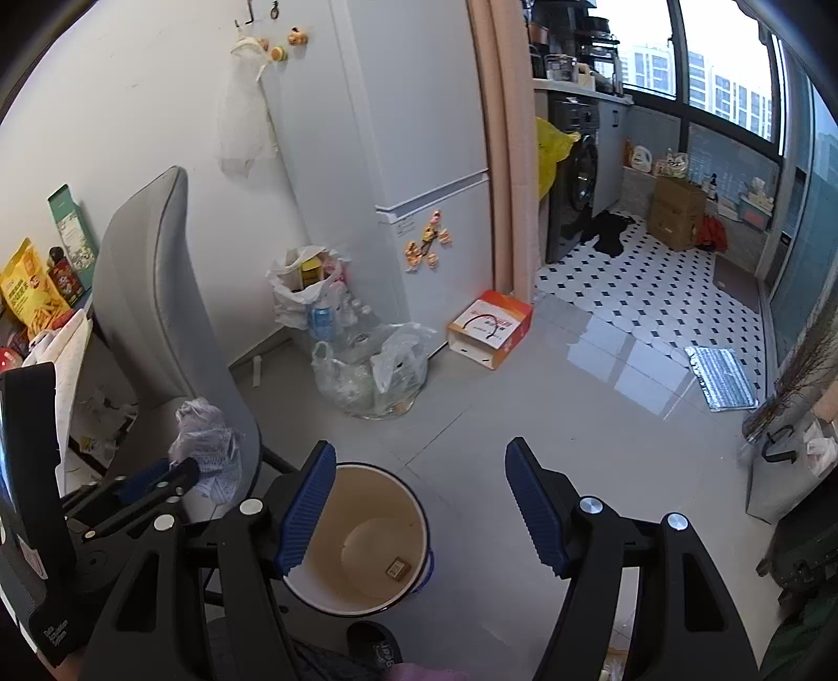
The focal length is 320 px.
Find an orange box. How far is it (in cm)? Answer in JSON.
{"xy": [493, 325], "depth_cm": 108.9}
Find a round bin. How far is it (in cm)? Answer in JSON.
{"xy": [367, 557], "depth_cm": 55.9}
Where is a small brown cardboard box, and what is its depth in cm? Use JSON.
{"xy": [676, 216], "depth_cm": 138.0}
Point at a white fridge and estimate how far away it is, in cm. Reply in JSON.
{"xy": [376, 109], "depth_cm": 55.3}
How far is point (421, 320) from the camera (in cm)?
101.9
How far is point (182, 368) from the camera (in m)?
0.348
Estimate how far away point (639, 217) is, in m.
1.868
